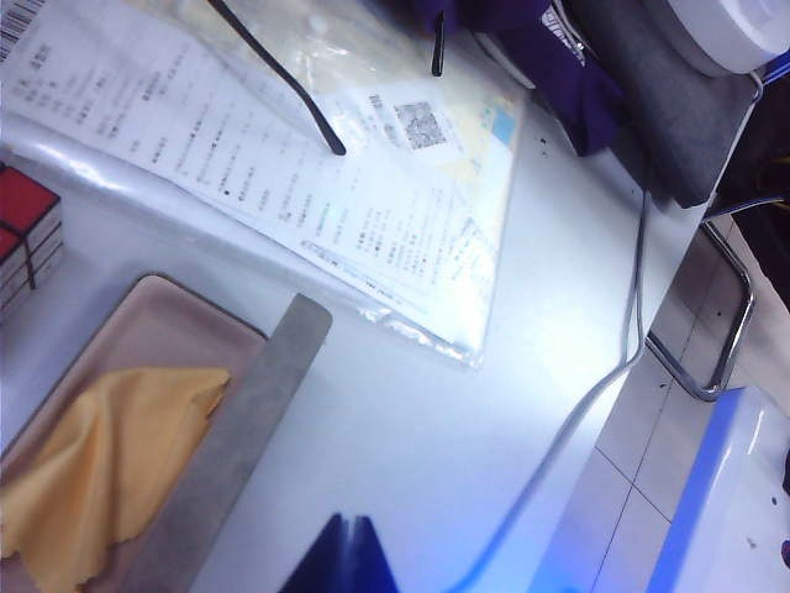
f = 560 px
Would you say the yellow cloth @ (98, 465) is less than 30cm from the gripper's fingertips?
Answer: yes
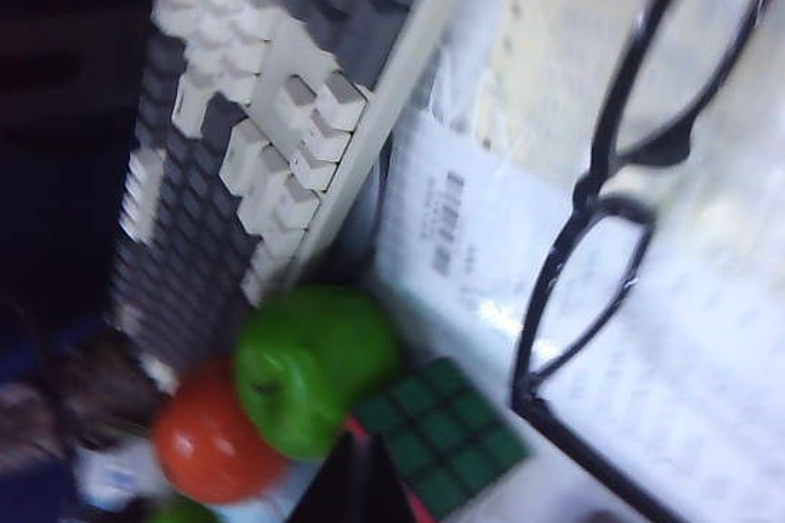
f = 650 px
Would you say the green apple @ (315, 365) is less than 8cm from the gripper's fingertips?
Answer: no
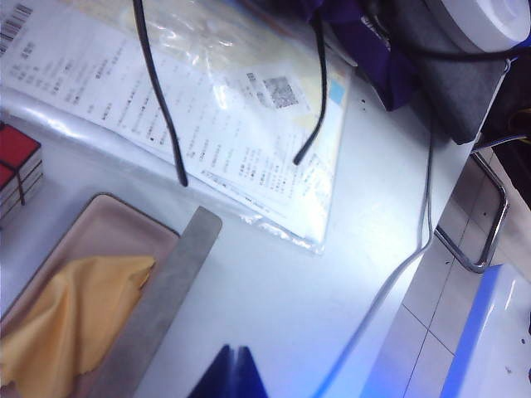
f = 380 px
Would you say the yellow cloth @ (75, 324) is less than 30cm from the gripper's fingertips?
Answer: yes
